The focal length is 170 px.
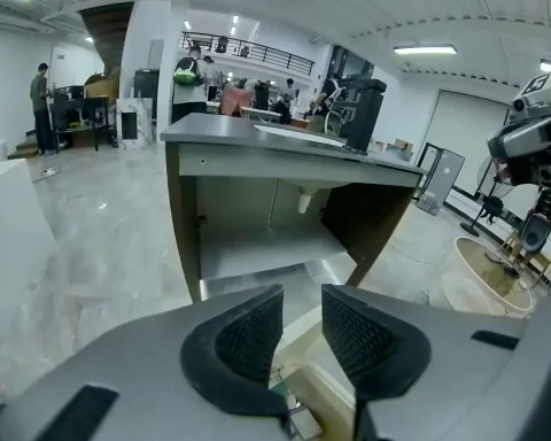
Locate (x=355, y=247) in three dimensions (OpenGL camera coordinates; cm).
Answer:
(41.9, -15.2, -85.7)

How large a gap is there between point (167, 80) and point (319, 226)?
10.948 feet

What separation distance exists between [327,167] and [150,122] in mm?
3483

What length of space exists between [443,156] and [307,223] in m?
2.539

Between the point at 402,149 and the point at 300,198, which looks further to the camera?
the point at 402,149

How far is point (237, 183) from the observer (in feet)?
2.505

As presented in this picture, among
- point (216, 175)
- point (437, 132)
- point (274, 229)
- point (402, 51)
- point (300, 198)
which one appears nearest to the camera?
point (216, 175)

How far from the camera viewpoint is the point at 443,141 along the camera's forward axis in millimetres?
2567

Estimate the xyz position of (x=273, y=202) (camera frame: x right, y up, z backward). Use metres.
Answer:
(-0.010, 0.091, -0.889)

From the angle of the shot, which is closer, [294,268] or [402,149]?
[294,268]

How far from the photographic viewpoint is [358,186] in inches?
31.11

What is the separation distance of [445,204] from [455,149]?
1.329 m

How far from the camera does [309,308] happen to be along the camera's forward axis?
32.42 inches

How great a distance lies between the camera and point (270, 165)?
30.3 centimetres

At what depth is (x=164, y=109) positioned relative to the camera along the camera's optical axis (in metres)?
2.431

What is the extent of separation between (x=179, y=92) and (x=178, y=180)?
8.809 feet

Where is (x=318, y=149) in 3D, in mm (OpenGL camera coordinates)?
(80, 134, -302)

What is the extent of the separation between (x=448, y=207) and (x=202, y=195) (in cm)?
428.5

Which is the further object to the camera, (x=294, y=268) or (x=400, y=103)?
(x=400, y=103)

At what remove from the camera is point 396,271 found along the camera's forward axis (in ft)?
3.492

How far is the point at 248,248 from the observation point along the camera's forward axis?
82.1cm

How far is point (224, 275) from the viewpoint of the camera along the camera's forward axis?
680 mm

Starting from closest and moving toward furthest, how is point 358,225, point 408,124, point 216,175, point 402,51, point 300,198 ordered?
1. point 216,175
2. point 300,198
3. point 358,225
4. point 402,51
5. point 408,124
